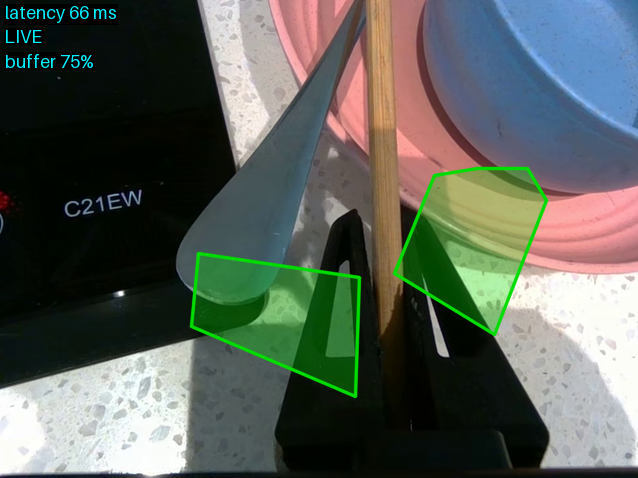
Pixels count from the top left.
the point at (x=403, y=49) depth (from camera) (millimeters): 154
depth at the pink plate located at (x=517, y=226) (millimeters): 140
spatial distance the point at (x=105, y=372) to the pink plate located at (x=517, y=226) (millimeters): 134
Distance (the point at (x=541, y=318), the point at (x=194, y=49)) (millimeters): 149
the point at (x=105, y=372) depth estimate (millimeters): 124
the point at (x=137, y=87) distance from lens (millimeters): 137
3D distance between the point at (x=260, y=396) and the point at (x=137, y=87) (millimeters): 101
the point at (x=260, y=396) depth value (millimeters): 125
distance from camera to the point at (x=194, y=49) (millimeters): 144
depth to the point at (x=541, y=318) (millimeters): 147
